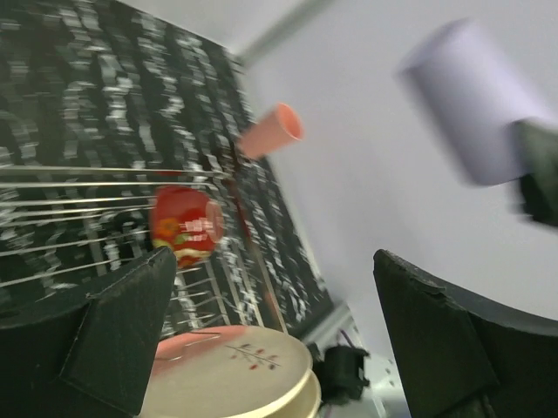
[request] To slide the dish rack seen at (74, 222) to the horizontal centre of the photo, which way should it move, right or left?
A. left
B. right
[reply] B.
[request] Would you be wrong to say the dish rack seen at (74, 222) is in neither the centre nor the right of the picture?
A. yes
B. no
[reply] B.
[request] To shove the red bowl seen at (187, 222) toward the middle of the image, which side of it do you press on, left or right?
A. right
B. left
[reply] B.
